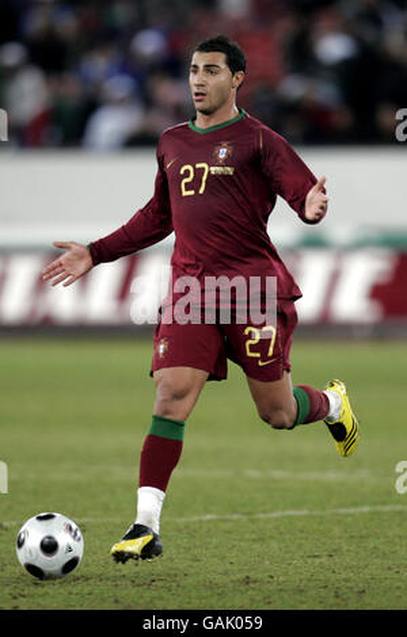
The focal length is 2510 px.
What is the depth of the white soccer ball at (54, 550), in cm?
1099.2
